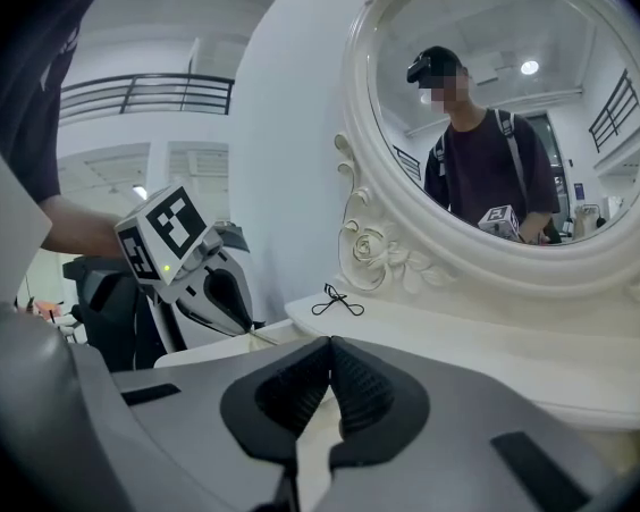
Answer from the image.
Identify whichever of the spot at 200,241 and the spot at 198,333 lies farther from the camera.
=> The spot at 198,333.
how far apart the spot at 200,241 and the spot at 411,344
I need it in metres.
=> 0.250 m.
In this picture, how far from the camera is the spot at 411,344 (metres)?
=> 0.162 m.
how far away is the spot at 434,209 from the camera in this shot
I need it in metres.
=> 0.189 m.
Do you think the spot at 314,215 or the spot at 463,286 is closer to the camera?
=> The spot at 463,286.
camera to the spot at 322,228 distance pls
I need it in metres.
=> 0.463 m.
